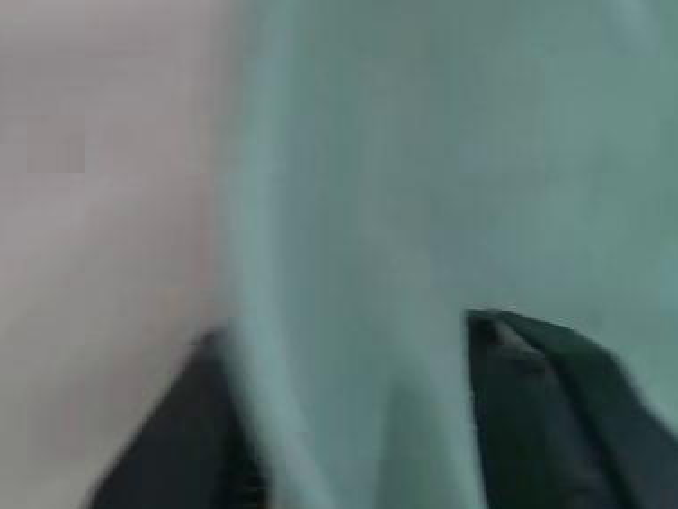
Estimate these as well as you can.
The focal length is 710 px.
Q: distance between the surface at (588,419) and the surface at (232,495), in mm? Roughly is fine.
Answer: About 34mm
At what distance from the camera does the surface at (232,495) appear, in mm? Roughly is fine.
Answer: About 66mm
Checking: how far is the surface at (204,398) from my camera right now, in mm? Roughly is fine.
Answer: About 70mm
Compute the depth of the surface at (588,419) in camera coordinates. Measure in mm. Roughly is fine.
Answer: About 67mm
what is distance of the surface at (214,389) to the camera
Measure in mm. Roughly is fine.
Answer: About 71mm
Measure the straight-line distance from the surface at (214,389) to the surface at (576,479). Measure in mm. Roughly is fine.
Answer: About 35mm
